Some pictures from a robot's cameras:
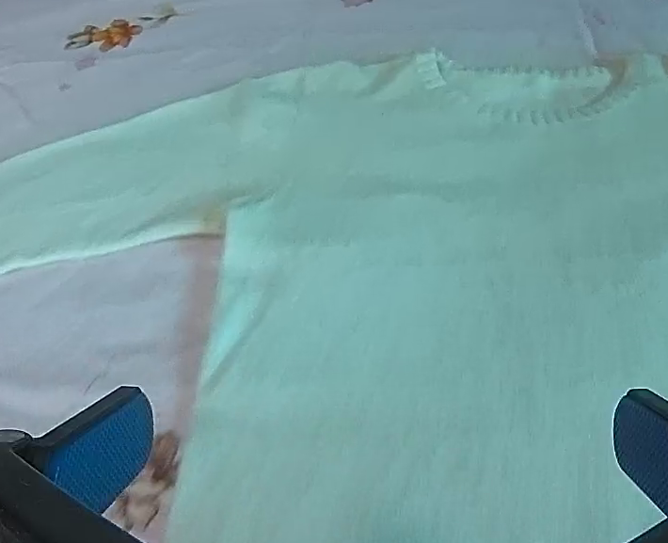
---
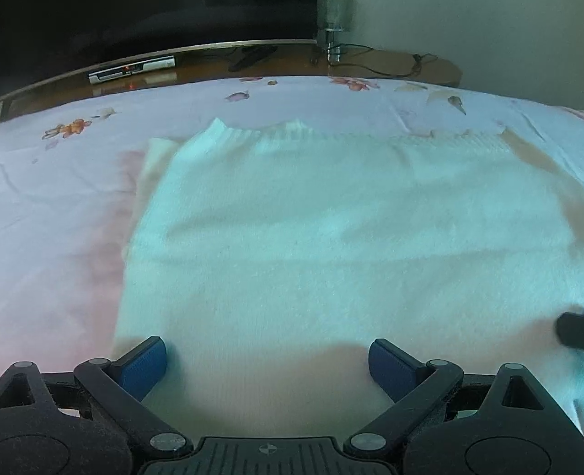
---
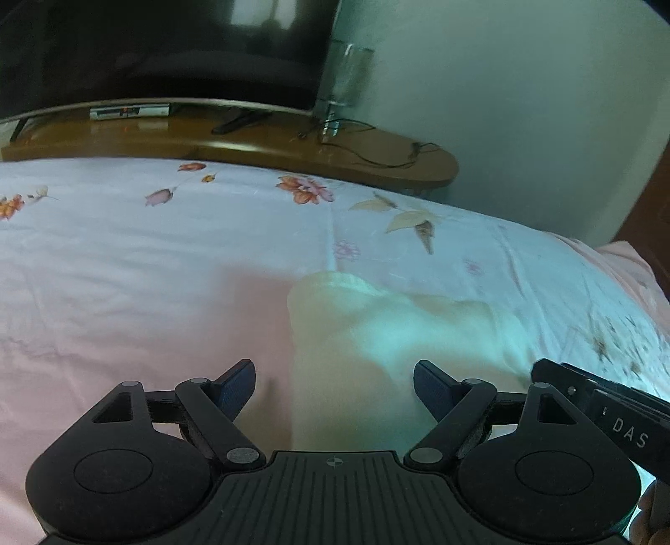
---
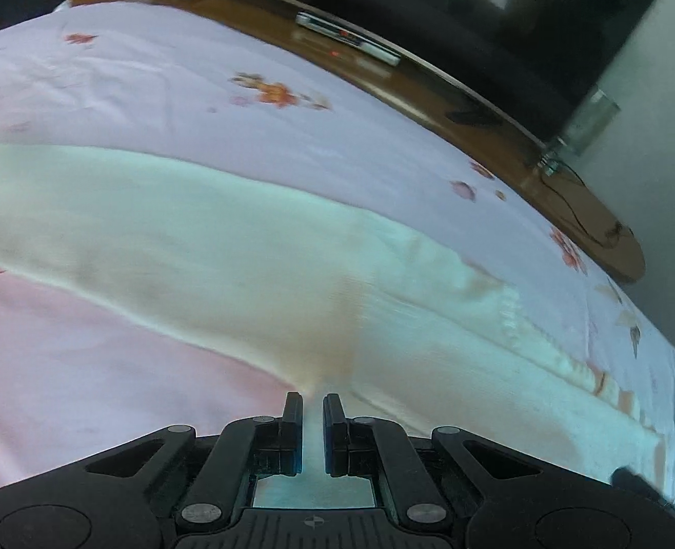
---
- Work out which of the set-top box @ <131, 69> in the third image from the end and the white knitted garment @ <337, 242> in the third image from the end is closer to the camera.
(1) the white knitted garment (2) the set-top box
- 1
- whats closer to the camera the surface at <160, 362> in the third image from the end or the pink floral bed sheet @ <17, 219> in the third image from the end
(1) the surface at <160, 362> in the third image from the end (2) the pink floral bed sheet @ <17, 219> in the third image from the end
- 1
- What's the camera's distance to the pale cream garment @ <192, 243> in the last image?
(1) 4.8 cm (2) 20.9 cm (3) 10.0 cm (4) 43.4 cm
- 2
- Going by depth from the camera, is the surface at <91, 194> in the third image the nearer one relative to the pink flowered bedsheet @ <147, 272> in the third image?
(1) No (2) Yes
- 1
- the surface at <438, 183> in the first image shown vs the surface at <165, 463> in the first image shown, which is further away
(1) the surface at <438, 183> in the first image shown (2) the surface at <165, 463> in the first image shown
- 1
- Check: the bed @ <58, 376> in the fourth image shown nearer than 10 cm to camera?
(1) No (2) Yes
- 1
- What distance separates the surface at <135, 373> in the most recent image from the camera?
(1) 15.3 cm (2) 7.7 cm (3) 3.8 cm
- 1
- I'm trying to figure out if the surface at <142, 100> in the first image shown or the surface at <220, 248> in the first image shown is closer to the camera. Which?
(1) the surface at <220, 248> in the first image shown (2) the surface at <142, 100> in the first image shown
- 1
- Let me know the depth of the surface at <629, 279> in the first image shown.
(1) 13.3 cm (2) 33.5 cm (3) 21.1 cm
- 2
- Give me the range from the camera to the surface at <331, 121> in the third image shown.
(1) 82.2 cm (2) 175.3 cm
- 1
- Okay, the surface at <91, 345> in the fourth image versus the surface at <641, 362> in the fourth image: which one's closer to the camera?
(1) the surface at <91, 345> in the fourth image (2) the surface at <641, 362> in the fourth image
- 1
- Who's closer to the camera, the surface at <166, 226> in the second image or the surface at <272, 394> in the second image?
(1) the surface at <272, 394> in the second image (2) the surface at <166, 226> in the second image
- 1
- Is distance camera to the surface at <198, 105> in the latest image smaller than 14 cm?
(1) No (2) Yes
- 1
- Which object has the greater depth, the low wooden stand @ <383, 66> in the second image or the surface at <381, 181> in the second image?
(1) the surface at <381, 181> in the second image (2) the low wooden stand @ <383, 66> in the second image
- 2
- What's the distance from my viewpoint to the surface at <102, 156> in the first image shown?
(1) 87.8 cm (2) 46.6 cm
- 2
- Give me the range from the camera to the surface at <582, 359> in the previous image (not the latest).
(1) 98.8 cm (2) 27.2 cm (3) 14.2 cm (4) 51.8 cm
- 2
